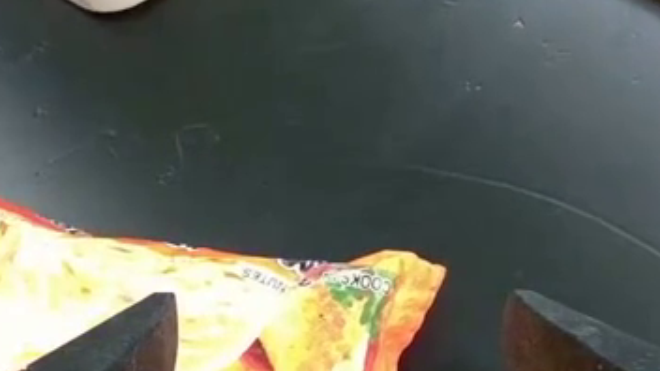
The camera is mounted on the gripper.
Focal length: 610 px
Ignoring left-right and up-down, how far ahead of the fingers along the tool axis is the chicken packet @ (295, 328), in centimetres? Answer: The chicken packet @ (295, 328): 2.9 centimetres.
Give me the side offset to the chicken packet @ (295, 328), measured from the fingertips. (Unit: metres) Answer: That's 0.011 metres to the left.
